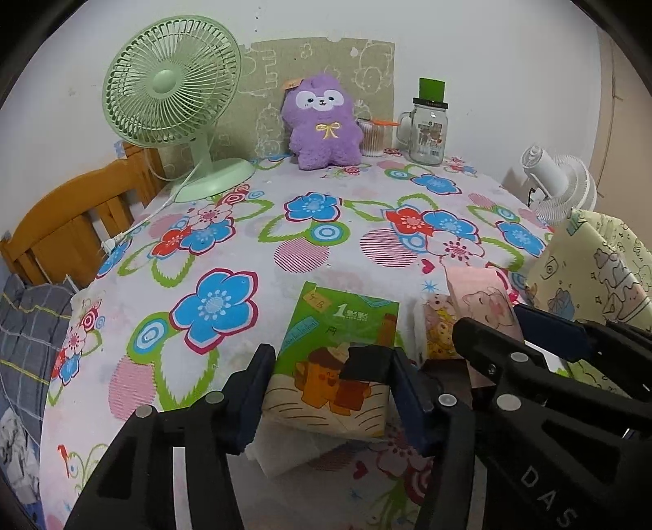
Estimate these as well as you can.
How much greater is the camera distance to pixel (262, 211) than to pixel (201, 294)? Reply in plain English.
Seen from the camera, pixel (262, 211) lies further off than pixel (201, 294) by about 10.3 centimeters.
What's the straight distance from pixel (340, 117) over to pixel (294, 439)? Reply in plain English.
The 3D distance between pixel (340, 117) and pixel (294, 439) comes to 47.3 centimeters.
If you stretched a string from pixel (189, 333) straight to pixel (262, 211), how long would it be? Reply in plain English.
The distance of pixel (189, 333) from pixel (262, 211) is about 19.3 centimeters.
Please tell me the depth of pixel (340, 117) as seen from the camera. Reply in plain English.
Pixel (340, 117) is at a depth of 38.3 centimeters.
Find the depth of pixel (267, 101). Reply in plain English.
Relative to the camera, pixel (267, 101) sits at a depth of 42.4 centimeters.
